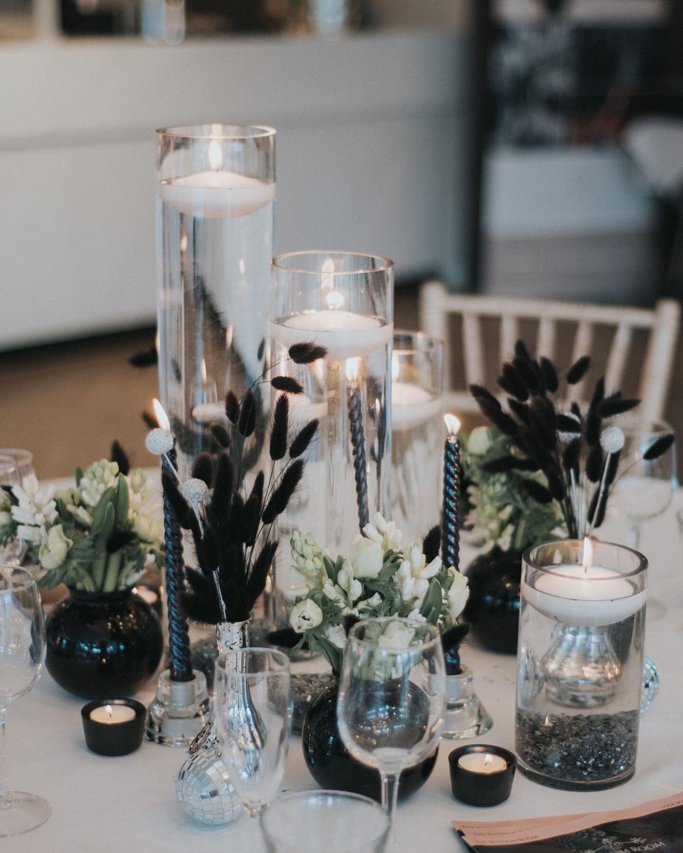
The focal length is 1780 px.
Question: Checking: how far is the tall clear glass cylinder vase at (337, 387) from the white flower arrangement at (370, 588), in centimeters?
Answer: 22.6cm

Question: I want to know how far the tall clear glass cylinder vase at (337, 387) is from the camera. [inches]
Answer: 63.7in

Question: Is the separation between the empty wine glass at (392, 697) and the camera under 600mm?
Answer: No

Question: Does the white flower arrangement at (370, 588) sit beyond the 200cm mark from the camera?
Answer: No

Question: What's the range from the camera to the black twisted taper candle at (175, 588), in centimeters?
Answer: 154.0cm

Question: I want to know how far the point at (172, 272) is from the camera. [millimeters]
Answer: 1734mm

